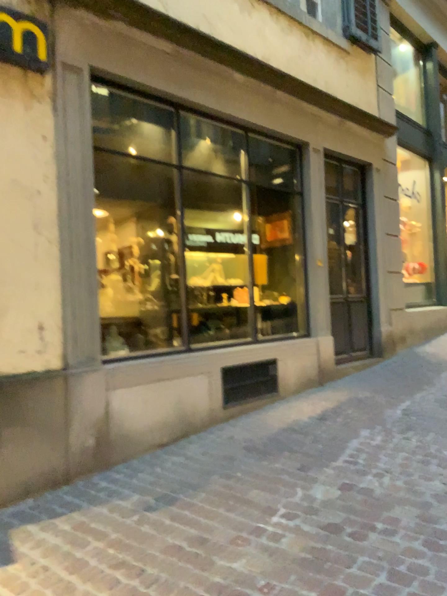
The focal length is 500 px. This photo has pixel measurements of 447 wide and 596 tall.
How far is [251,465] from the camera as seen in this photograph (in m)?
3.13

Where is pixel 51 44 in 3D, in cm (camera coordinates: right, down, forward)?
(-107, -154, 311)

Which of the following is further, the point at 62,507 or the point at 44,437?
the point at 44,437

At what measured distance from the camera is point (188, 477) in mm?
3020

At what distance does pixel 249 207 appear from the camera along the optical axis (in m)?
4.54

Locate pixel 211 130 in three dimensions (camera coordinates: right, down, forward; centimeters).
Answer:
(-9, -141, 438)

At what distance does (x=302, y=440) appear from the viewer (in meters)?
3.52

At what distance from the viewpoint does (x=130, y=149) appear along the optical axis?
13.8 ft

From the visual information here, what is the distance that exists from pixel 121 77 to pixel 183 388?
230 cm

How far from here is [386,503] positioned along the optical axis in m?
2.51

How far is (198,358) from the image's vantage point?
12.8 feet

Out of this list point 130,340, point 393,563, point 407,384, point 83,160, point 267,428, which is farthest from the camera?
point 407,384

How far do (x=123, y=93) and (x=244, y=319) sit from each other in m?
2.15

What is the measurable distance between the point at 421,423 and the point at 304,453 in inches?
38.7

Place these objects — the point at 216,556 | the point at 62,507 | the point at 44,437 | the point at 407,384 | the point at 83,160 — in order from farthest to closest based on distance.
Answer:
1. the point at 407,384
2. the point at 83,160
3. the point at 44,437
4. the point at 62,507
5. the point at 216,556

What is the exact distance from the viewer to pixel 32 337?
2.99 meters

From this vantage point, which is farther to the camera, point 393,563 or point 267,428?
point 267,428

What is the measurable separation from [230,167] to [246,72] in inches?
34.2

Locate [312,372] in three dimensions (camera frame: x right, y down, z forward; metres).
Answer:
(0.87, 0.79, 4.88)

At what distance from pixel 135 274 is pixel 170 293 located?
33 cm

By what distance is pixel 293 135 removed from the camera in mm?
4984

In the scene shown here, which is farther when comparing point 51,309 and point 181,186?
point 181,186

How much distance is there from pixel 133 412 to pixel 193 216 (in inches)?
63.7
